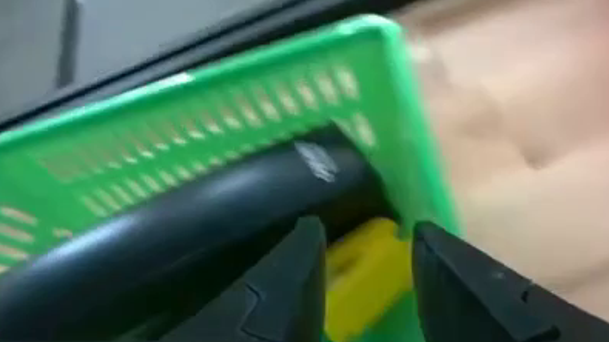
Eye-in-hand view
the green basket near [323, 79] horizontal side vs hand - left
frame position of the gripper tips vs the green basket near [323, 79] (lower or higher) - lower
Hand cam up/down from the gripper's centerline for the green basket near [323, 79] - up
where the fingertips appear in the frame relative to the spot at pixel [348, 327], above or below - above
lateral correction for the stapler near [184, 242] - left 4.7 cm
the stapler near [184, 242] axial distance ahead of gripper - 2.1 cm
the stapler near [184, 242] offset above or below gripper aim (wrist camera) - down 1.3 cm
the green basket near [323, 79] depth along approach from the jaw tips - 6.0 cm
